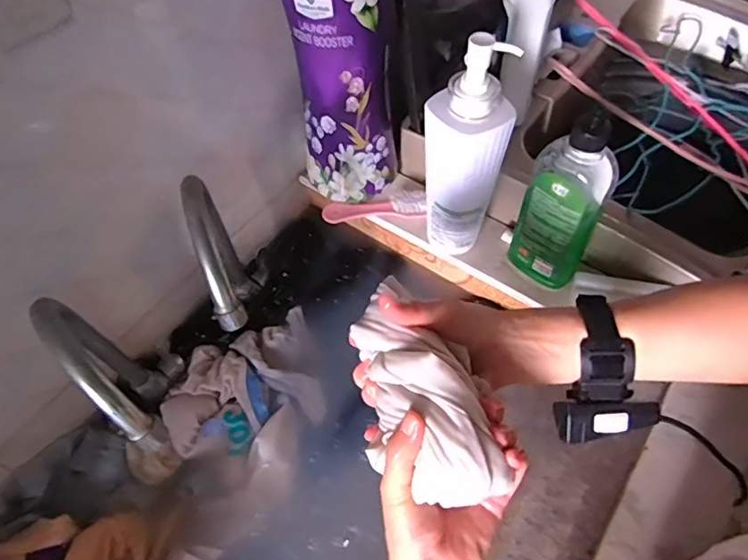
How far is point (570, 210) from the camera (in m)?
0.48
